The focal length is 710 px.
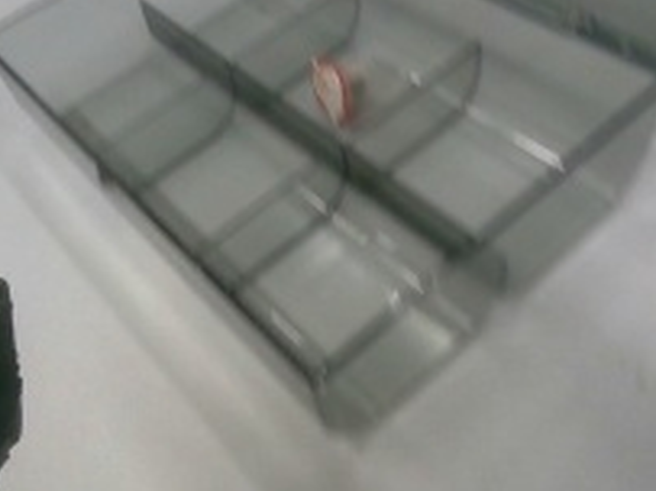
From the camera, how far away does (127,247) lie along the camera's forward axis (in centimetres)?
23.3

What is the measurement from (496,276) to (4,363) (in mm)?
130

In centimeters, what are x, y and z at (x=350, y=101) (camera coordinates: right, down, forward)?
(0.7, -5.0, 24.7)

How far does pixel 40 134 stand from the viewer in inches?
10.78

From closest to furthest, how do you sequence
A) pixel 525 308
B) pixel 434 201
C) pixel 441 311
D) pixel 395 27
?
pixel 441 311 < pixel 525 308 < pixel 434 201 < pixel 395 27

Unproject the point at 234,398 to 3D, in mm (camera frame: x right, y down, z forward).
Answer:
(-27, 43, 195)

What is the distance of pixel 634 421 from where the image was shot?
0.583ft

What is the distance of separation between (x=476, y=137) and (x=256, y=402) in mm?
114

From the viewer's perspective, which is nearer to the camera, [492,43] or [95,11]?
[492,43]

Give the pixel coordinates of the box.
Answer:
(395,350)

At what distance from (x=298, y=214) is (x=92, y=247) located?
0.236 feet

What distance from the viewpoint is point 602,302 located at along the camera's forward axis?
19.9 cm

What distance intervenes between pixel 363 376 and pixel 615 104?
0.10m

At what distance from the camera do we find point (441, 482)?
17.5 cm

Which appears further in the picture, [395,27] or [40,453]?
[395,27]

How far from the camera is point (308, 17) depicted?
0.26 m

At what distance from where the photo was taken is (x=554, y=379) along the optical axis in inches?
7.37

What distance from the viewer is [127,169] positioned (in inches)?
9.82
